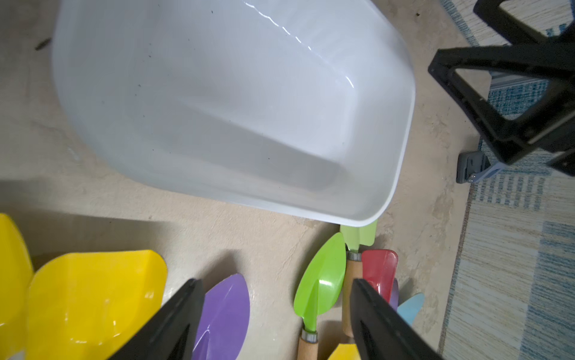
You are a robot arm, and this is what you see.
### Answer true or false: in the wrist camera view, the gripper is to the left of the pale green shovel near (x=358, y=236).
true

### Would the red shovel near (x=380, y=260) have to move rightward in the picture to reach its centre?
no

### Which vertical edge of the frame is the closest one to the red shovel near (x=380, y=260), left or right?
right

